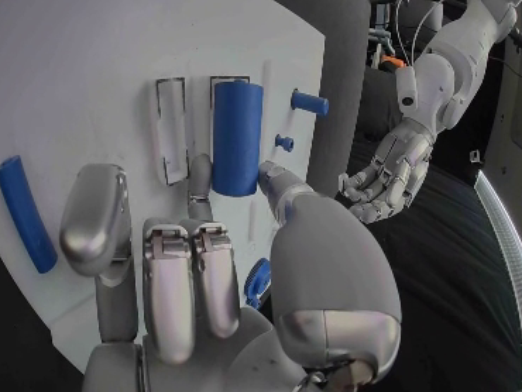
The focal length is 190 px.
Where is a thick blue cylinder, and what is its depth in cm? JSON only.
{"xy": [237, 105], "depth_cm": 11.2}
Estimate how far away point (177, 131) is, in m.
0.12
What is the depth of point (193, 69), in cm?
12.0
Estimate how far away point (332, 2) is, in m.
0.23
